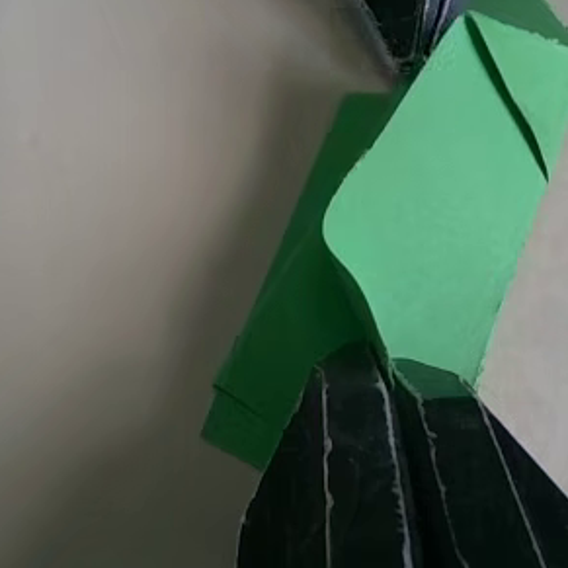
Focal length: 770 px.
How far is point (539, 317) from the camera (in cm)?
12.7
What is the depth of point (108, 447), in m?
0.087
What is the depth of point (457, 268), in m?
0.119
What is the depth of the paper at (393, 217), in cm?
12.5
